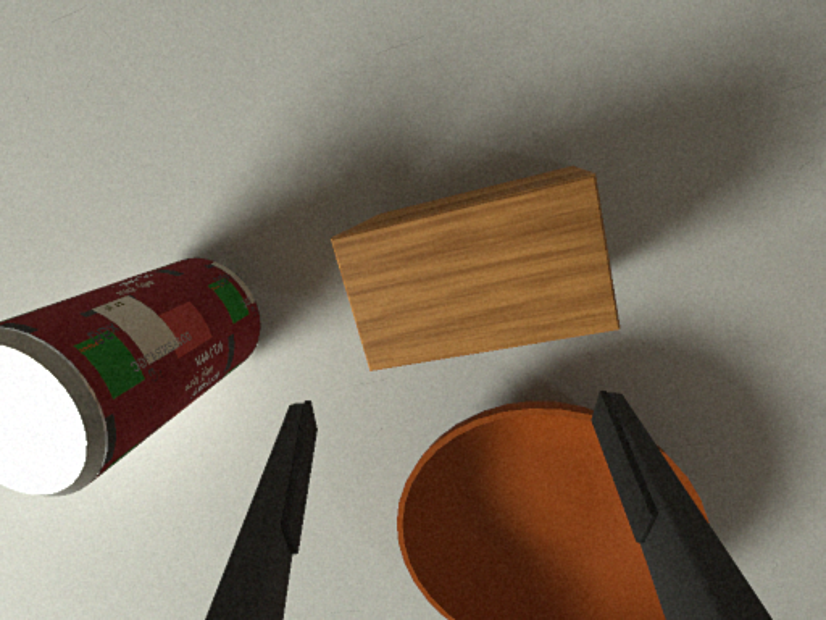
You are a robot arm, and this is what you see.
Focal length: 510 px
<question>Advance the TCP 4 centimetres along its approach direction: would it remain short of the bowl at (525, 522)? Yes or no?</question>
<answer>yes</answer>
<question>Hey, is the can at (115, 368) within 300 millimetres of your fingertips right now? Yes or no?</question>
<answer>yes</answer>
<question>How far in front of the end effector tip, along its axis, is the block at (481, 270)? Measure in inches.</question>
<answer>2.4 inches</answer>
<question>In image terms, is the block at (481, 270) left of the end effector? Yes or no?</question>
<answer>no</answer>
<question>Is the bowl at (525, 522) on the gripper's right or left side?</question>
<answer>right</answer>
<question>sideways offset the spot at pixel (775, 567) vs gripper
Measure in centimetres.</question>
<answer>right: 18.1 centimetres</answer>
